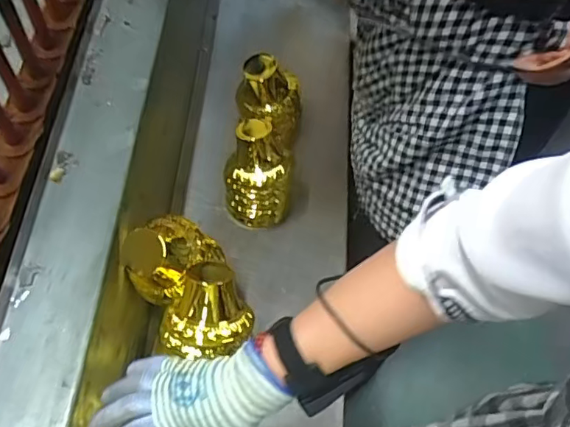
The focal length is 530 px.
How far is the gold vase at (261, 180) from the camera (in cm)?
74.9
